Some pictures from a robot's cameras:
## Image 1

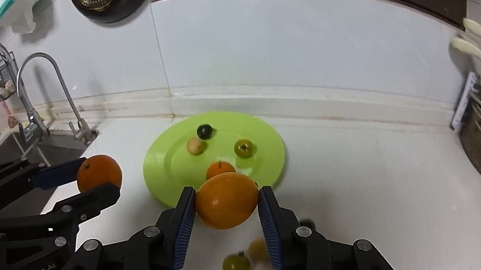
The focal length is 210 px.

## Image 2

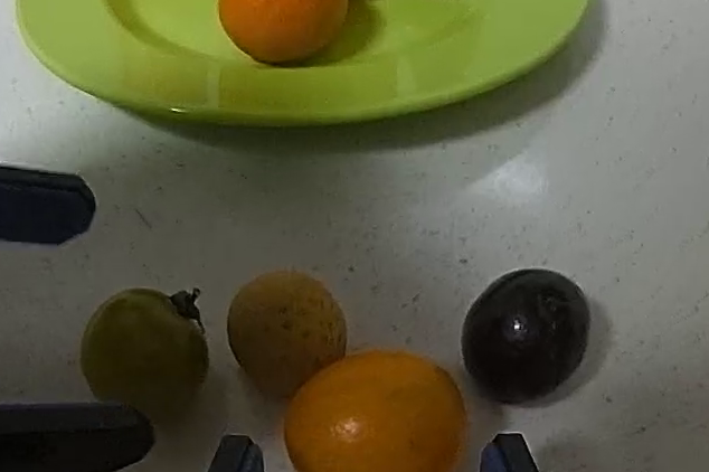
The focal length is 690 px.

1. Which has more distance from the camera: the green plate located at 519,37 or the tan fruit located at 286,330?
green plate
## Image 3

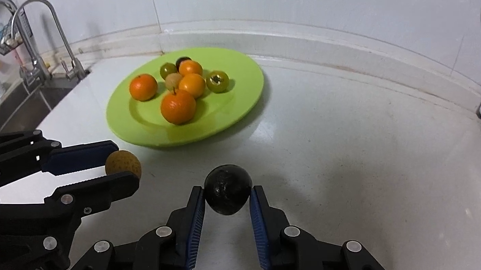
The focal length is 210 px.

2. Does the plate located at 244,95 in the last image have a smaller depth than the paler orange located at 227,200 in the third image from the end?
No
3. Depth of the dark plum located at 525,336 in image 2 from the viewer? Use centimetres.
13.8
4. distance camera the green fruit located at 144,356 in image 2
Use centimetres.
13.2
